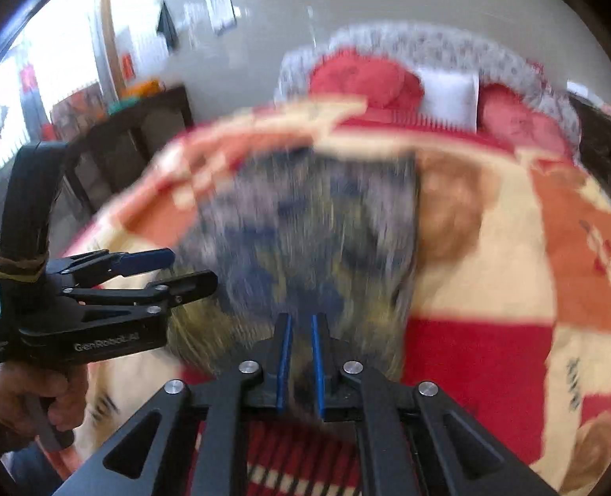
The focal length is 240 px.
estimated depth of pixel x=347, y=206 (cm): 19.2
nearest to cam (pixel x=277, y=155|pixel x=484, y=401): pixel x=484, y=401
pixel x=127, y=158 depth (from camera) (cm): 175.1
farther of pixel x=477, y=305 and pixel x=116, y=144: pixel x=116, y=144
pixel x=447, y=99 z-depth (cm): 56.3
